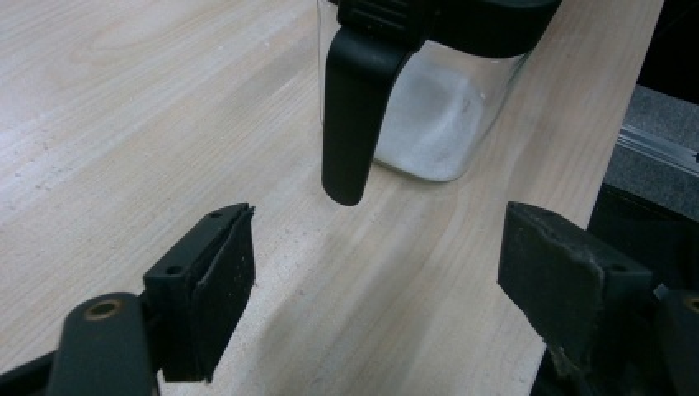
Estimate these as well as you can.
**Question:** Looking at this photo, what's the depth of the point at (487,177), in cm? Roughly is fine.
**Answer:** Close to 16 centimeters.

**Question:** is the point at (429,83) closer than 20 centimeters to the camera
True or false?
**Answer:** True.

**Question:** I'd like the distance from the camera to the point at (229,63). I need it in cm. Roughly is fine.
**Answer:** Estimated at 19 centimeters.

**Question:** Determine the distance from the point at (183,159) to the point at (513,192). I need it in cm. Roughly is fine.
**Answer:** Just about 15 centimeters.

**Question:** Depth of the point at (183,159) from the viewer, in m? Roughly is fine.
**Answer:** 0.16 meters or so.

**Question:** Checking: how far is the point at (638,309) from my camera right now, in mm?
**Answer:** The camera is 65 millimeters from the point at (638,309).

